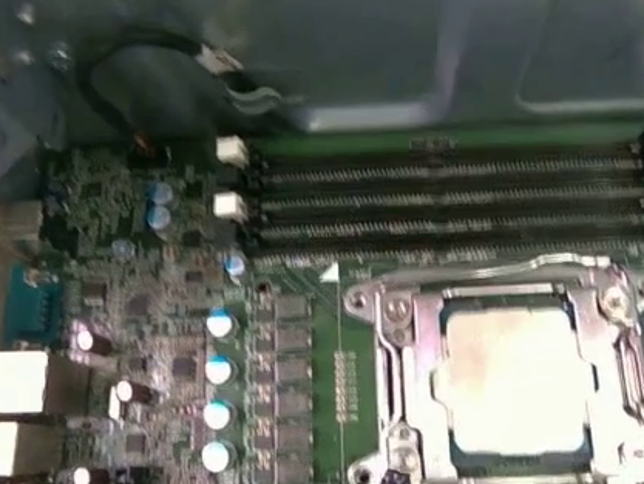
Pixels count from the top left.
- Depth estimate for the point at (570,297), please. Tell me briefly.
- Maybe 19 centimetres.
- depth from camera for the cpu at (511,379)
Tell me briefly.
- 19 centimetres or so.
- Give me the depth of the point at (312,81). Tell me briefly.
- Estimated at 20 centimetres.
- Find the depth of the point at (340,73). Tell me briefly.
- 20 centimetres, roughly.
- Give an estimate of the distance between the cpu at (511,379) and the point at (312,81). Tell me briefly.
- Somewhere around 11 centimetres.
